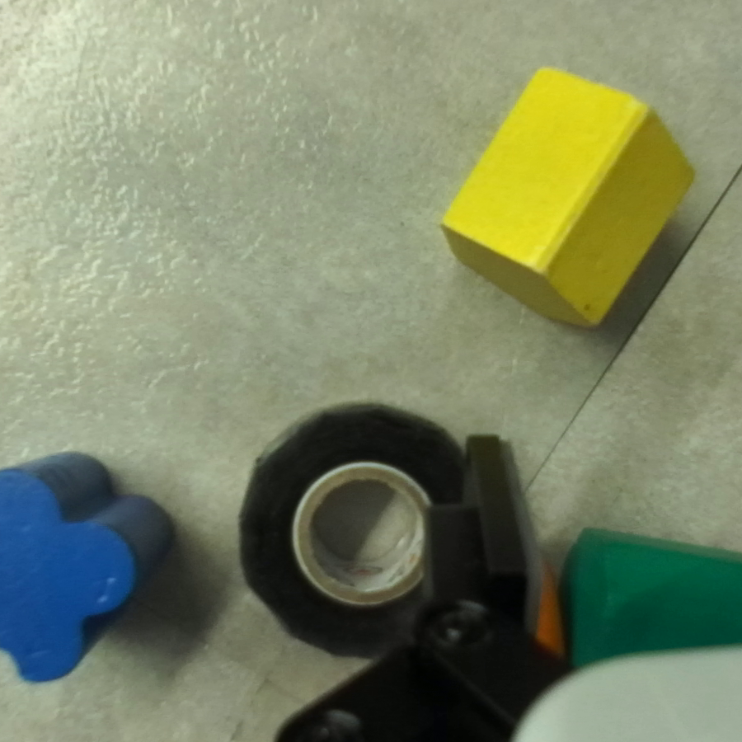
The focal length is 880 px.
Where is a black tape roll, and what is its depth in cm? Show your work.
Location: (275, 537)
Edge pixels: (302, 640), (386, 405)
Size in pixels = sqrt((386 - 302)^2 + (640 - 405)^2) = 250 px
Physical size ≈ 5.4 cm
Distance = focal length * physical size / size in pixels = 880 * 5.4 / 250 = 19.0 cm
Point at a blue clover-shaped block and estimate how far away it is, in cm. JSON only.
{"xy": [25, 570], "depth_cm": 17.7}
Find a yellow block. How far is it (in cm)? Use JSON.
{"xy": [560, 191], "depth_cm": 18.0}
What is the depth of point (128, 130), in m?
0.210
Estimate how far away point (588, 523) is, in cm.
22.6
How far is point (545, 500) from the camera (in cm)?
22.4
